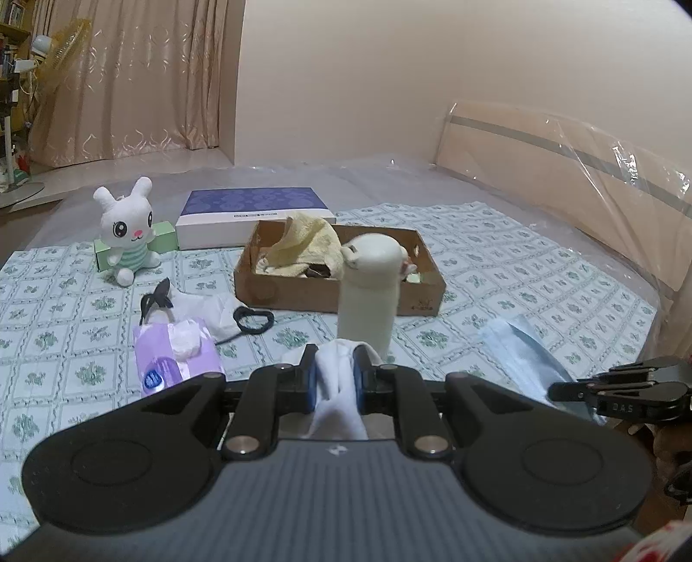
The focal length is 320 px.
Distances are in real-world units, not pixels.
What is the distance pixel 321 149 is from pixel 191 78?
3.381ft

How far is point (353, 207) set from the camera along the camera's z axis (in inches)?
38.50

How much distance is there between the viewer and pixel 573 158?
1.102 m

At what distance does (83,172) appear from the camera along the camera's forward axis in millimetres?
1361

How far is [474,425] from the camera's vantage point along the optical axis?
0.066 metres

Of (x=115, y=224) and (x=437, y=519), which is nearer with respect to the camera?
(x=437, y=519)

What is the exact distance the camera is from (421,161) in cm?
183.6

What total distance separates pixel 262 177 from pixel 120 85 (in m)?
1.371

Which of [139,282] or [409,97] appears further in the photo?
[409,97]

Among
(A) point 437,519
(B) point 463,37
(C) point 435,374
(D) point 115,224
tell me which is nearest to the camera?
(A) point 437,519

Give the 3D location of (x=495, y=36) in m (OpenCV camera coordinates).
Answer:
(0.912, -1.359, 1.317)

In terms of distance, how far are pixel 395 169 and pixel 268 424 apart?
163.0 cm

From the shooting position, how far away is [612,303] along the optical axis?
0.630 meters

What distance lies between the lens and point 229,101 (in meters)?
1.384

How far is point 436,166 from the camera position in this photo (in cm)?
183.9

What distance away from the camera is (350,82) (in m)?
1.422

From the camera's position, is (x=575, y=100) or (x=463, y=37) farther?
(x=463, y=37)

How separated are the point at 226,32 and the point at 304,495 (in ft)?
6.564

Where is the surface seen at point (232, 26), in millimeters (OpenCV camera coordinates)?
(-527, -1249, 1219)

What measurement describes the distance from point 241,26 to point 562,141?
5.079 feet

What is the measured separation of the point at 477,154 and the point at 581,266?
1.042m

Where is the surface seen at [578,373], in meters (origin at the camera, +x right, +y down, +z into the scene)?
(0.396, 0.165, 0.401)

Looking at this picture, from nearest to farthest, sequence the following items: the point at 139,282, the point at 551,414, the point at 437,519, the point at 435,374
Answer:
1. the point at 437,519
2. the point at 551,414
3. the point at 435,374
4. the point at 139,282
